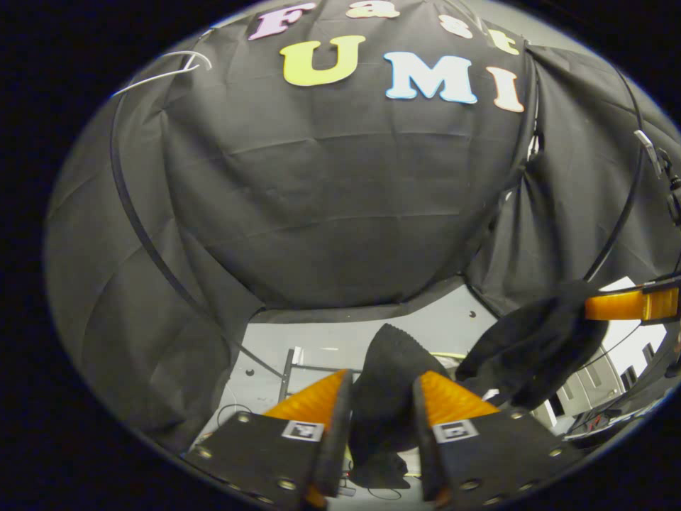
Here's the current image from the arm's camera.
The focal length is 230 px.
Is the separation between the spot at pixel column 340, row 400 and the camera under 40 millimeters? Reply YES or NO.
NO

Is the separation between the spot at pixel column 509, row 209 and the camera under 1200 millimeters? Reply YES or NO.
YES

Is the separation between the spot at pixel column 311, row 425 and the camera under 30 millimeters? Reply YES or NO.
NO

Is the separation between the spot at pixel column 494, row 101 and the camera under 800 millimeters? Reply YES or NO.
YES

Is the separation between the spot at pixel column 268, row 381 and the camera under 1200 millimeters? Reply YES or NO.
YES

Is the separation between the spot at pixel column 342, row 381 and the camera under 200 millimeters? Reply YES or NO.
YES

